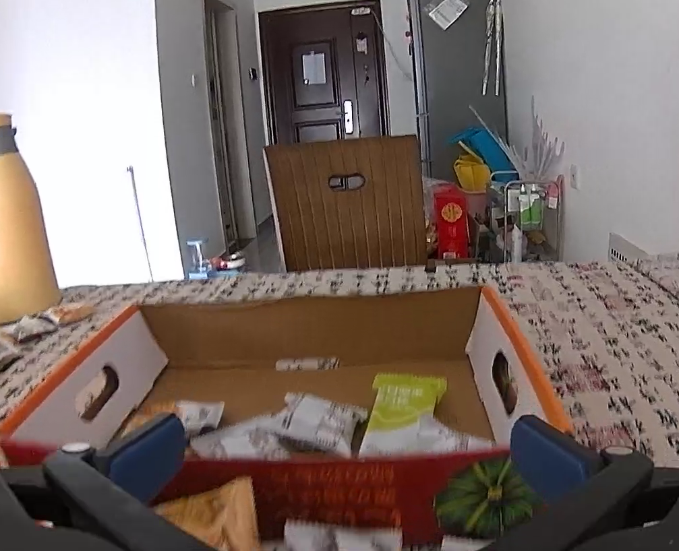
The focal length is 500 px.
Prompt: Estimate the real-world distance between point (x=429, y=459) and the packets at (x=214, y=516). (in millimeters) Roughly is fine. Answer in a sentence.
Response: It's about 105 mm.

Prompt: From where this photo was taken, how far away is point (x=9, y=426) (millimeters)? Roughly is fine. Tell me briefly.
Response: 253 mm or so.

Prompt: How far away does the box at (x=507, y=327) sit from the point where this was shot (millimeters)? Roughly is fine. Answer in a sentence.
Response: It's roughly 341 mm from the lens.

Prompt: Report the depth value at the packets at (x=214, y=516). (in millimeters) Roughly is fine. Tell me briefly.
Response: Depth: 211 mm.

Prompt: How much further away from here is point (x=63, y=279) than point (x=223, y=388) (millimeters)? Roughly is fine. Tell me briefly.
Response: Approximately 2570 mm.

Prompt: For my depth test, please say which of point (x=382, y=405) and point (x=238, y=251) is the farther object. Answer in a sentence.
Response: My answer is point (x=238, y=251).

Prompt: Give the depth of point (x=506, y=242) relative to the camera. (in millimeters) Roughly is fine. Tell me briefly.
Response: 2038 mm, roughly.

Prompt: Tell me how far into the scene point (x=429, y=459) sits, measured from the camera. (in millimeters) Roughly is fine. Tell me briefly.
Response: Around 215 mm.

